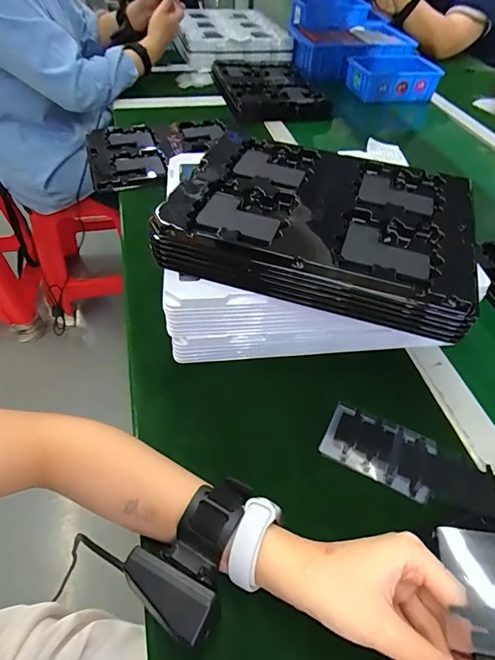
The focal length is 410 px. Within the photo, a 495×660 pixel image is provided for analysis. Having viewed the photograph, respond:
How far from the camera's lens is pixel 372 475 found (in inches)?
14.65

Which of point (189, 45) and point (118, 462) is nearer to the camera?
point (118, 462)

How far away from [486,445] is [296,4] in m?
1.382

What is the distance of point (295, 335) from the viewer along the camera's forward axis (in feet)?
1.433

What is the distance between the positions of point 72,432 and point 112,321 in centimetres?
133.2

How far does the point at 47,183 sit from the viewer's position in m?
1.022

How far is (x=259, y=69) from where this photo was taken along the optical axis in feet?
3.440

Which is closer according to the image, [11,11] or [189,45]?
[11,11]

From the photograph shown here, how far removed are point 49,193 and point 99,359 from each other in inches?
29.70

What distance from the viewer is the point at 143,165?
2.401 feet

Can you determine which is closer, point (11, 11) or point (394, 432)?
point (394, 432)

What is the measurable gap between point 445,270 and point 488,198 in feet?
3.592

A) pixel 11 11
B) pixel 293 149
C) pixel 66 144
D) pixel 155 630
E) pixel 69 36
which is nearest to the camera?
pixel 155 630

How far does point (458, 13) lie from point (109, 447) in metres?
1.589

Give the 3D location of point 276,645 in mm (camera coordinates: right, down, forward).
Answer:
(21, 221, 287)

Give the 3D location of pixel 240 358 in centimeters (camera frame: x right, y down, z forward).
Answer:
(-0.8, 3.1, 45.1)

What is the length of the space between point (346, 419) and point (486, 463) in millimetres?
132

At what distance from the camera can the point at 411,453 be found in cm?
38.5

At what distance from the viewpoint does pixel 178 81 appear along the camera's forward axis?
3.435ft

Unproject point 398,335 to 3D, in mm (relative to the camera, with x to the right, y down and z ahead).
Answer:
(169, 6, 458)

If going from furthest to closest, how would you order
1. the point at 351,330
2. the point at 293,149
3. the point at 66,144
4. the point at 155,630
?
the point at 66,144 > the point at 293,149 > the point at 351,330 > the point at 155,630

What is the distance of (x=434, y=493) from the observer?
360mm

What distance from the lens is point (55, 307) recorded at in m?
1.312
